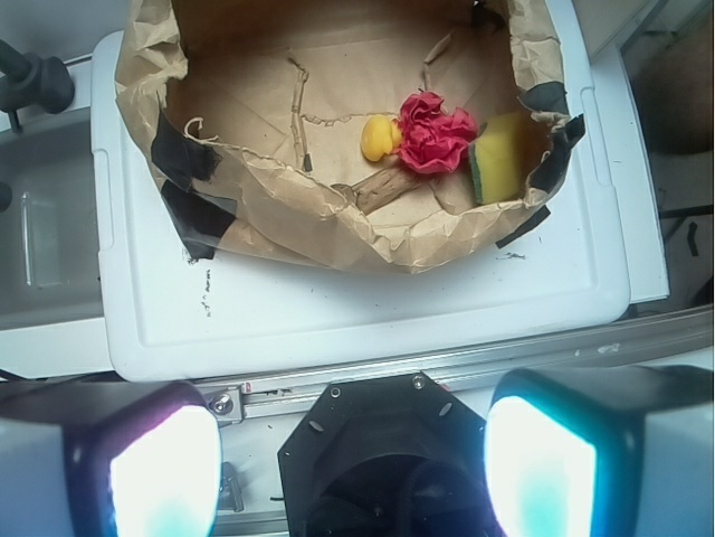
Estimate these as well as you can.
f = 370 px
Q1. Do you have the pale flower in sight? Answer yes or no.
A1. No.

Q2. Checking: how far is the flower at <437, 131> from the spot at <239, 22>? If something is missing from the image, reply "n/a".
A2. About 0.179 m.

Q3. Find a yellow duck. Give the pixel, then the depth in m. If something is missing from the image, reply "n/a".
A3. <380, 137>, 0.271 m

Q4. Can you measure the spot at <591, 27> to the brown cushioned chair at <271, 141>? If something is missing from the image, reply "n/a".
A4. n/a

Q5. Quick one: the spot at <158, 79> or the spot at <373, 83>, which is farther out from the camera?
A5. The spot at <373, 83>.

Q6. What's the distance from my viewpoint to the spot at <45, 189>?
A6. About 0.295 m.

